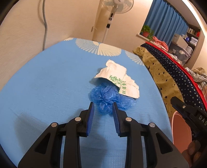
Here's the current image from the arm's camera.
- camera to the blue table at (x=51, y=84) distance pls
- 0.153 m.
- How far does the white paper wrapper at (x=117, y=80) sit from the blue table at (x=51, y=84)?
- 0.152 m.
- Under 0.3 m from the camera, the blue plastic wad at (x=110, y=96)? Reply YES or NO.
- YES.
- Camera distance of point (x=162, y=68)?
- 0.489 m.
